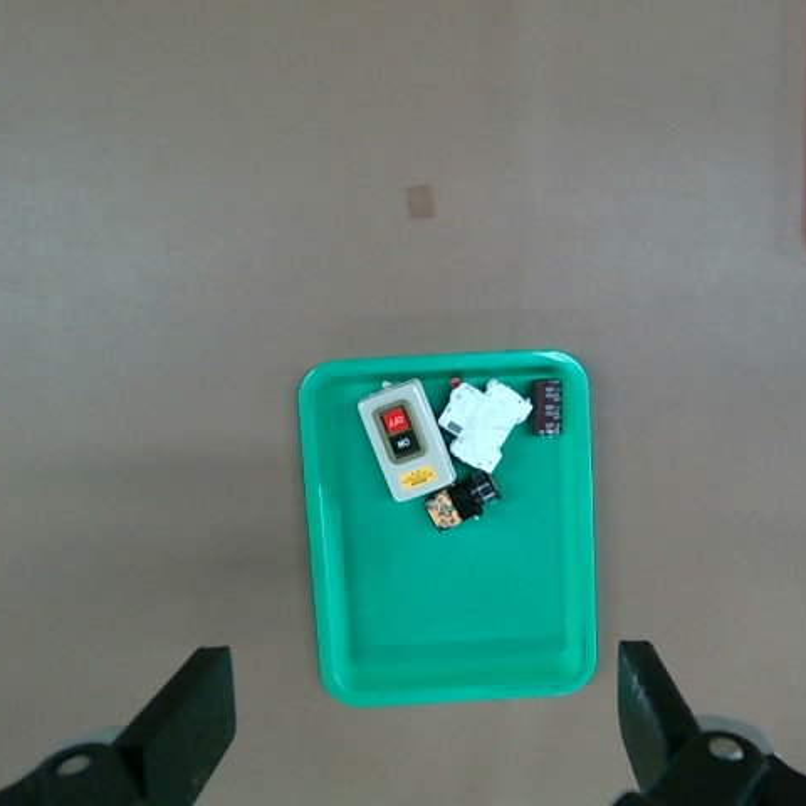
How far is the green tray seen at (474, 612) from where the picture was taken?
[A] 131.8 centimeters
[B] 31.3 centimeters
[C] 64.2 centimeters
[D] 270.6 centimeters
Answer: C
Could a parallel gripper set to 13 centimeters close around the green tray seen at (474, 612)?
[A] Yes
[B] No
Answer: B
